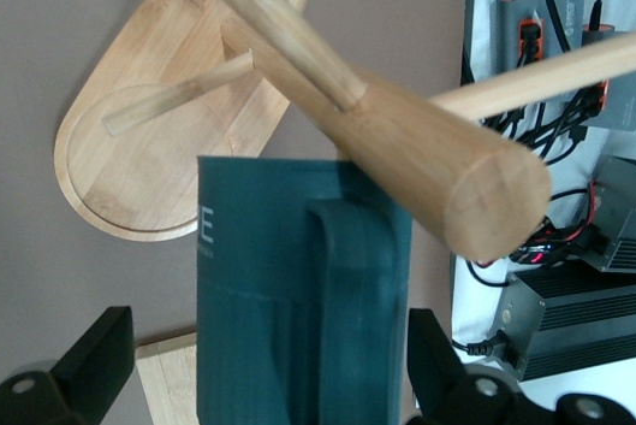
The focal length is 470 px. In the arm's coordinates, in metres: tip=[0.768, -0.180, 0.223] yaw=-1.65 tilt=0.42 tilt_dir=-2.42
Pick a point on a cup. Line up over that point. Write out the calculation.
Cup: pixel (304, 243)
Going straight down, the gripper lands at: (270, 335)
Gap right in the image ≈ 0.005 m
Gap up in the image ≈ 0.051 m
Image right, in the arm's axes = (cos(yaw), sin(yaw)) = (cos(-1.65), sin(-1.65)) = (-0.079, -0.997)
Image up, in the arm's axes = (-sin(yaw), cos(yaw)) = (0.997, -0.079)
Move = gap right × image right + gap up × image up = 0.005 × (-0.079, -0.997) + 0.051 × (0.997, -0.079) = (0.050, -0.009) m
Goal = tip + move = (0.768, -0.180) + (0.050, -0.009) = (0.818, -0.189) m
Distance to move = √(0.050² + (-0.009)²) = 0.051 m
Already lined up (within 0.02 m)? 0.051 ≥ 0.02, so no
